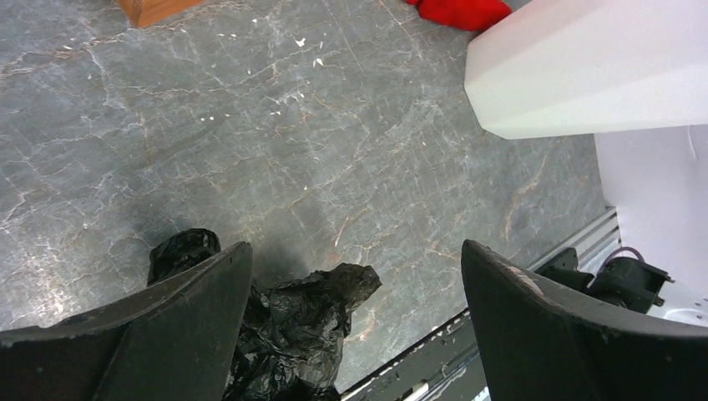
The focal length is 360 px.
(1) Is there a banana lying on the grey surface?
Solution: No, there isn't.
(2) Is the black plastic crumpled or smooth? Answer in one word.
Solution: Crumpled
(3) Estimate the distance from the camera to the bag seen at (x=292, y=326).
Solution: 22.8 cm
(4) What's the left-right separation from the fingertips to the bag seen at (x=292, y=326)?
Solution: left 4.1 cm
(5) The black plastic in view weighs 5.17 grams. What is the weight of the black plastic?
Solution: 5.17 grams
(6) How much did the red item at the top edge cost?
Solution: The photo can't tell that.
